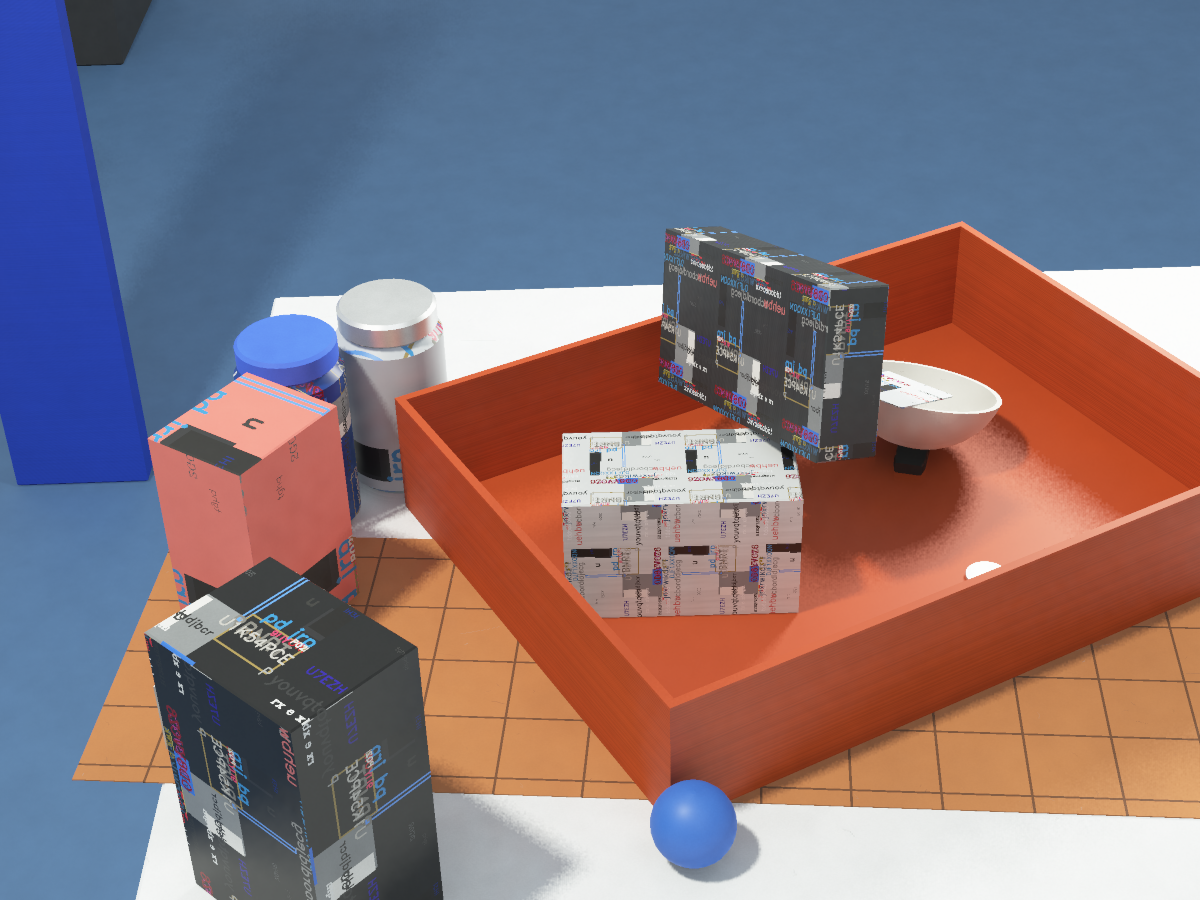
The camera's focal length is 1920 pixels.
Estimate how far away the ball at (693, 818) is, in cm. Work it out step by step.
Real size ≈ 3.9 cm
Edge pixels: (693, 780), (693, 868)
Size in the image = 868 - 780 = 88 px
Depth = focal length × real size / size in the image = 1920 × 3.9 / 88 = 85.1 cm
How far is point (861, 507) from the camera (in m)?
1.101
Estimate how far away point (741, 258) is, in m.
1.022
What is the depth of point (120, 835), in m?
1.935
